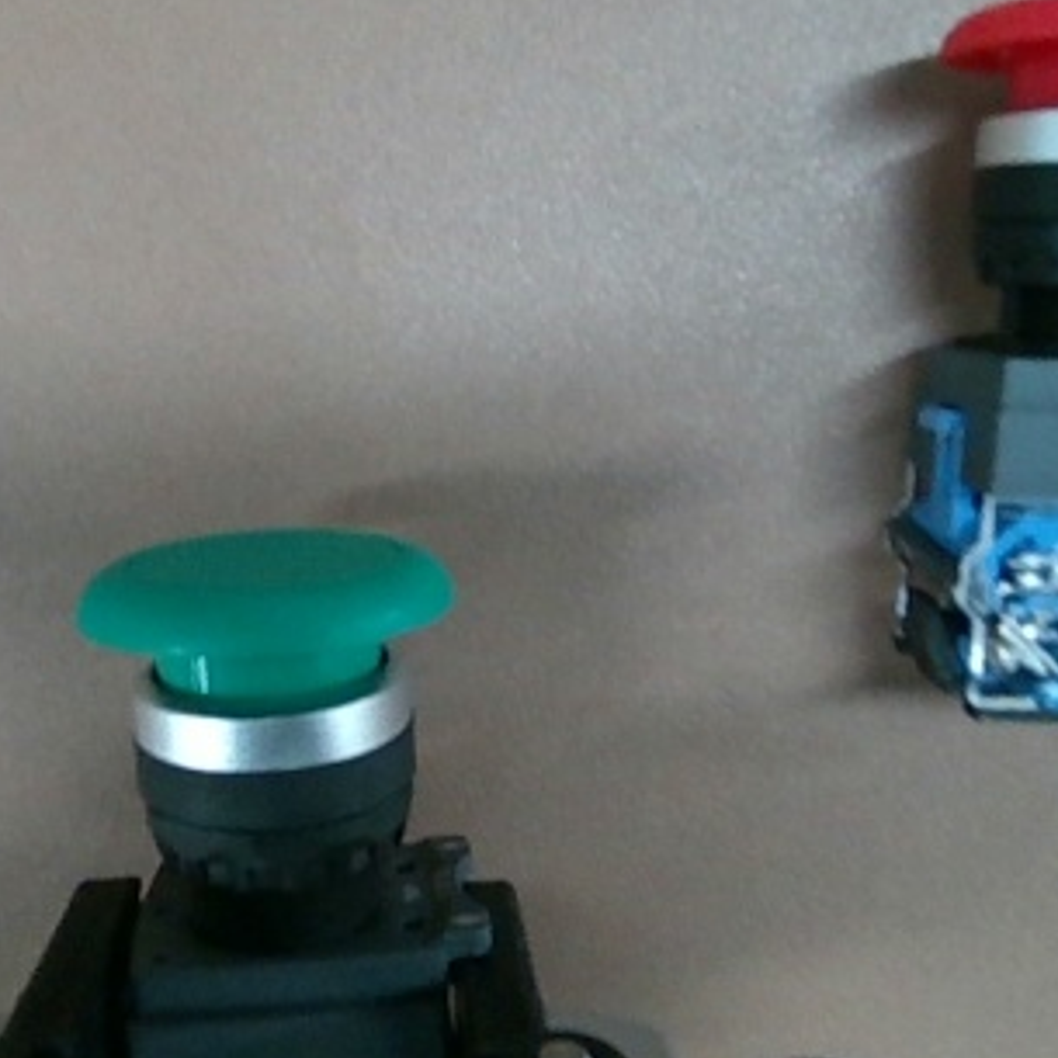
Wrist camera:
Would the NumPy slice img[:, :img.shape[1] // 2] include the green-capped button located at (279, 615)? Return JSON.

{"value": "yes"}

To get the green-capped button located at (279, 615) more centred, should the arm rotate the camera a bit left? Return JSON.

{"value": "yes"}

